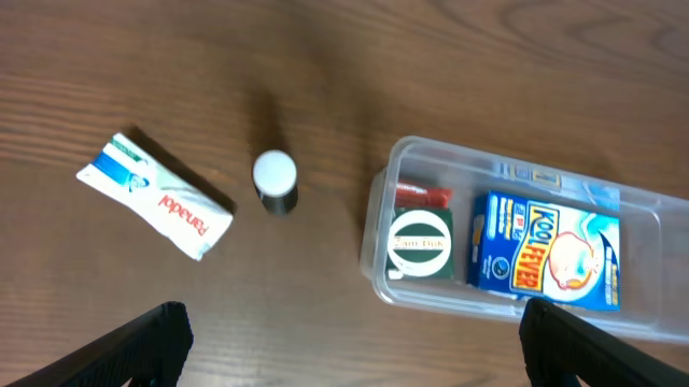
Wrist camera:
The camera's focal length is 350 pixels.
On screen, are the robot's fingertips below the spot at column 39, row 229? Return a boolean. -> True
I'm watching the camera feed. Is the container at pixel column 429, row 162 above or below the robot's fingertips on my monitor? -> Above
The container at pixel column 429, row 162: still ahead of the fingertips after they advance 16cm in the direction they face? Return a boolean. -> True
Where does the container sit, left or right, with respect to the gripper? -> right
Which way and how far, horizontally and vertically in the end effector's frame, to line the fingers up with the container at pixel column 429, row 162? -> Right by 7.5cm, down by 4.1cm
